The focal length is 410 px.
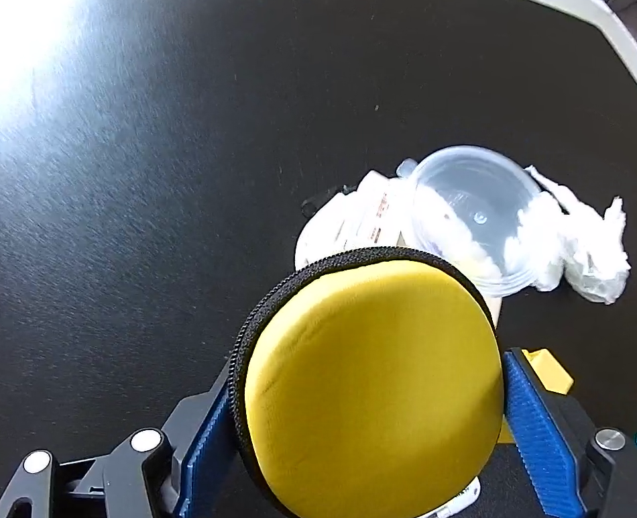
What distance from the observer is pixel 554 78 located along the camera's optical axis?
0.256 m

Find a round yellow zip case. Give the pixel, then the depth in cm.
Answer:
(375, 404), 8.8 cm

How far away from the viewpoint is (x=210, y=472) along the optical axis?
0.265ft

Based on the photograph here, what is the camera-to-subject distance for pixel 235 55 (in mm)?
203

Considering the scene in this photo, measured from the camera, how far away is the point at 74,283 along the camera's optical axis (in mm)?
144

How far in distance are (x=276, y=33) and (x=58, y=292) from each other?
7.02 inches

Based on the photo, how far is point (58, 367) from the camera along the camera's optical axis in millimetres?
131

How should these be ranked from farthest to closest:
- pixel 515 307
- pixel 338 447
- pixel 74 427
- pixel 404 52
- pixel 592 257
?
1. pixel 404 52
2. pixel 515 307
3. pixel 592 257
4. pixel 74 427
5. pixel 338 447

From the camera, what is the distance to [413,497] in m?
0.091

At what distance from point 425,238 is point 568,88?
0.758ft

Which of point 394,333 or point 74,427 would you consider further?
point 74,427

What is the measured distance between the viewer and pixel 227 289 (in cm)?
15.5

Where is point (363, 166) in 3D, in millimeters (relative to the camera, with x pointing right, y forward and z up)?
(20, 188, 43)

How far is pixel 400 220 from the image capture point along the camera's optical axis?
0.475 ft

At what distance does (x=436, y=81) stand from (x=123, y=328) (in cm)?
21.0

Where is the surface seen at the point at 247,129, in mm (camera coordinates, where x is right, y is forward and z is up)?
(-34, 185, 60)

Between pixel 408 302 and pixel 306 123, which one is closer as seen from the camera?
pixel 408 302

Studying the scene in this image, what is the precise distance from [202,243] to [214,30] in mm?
134
